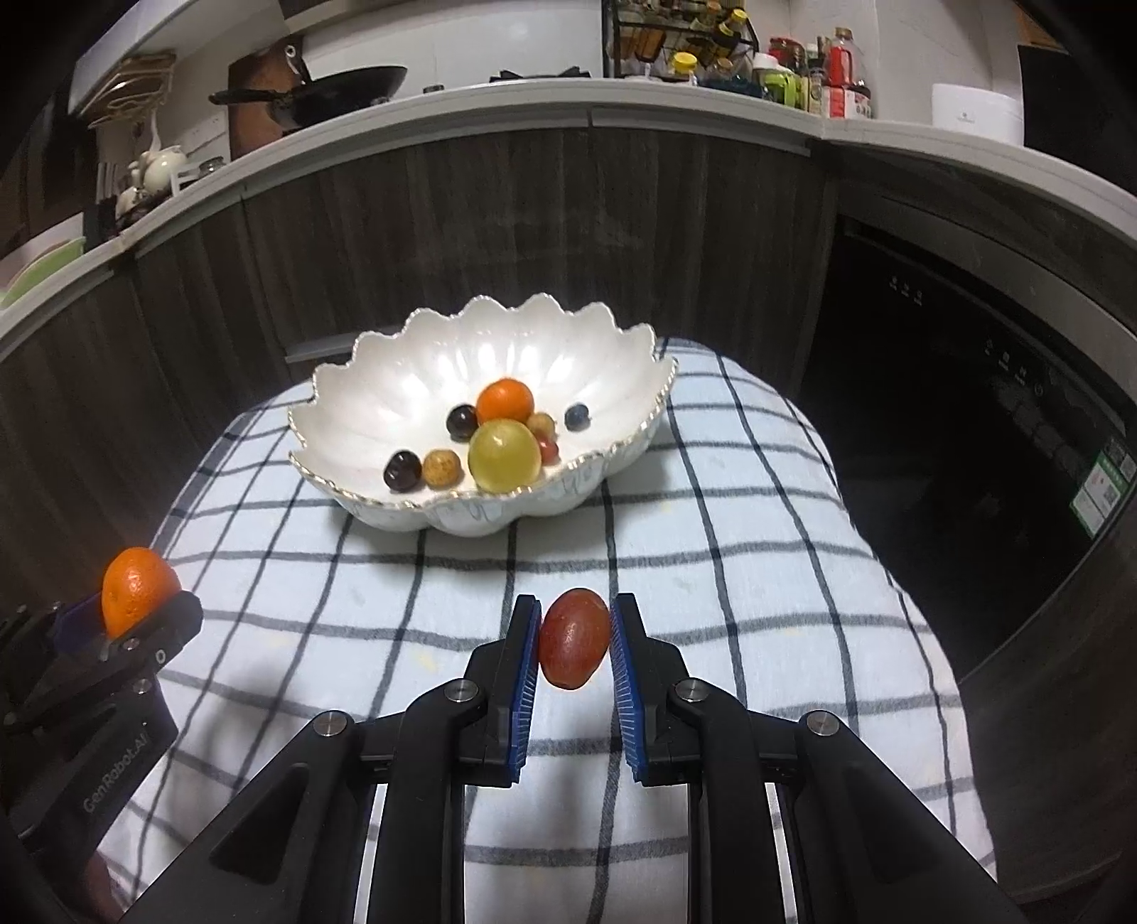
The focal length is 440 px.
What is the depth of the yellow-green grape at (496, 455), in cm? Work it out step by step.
True size ≈ 4.5 cm
Opposite edges: (468, 455), (540, 455)
Size in the image = 540 − 468 = 72 px
Distance from the camera = focal length × true size ÷ size in the image = 440 × 4.5 ÷ 72 = 27.5 cm
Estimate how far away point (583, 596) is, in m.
0.118
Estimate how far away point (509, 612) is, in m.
0.228
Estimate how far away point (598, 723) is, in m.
0.179
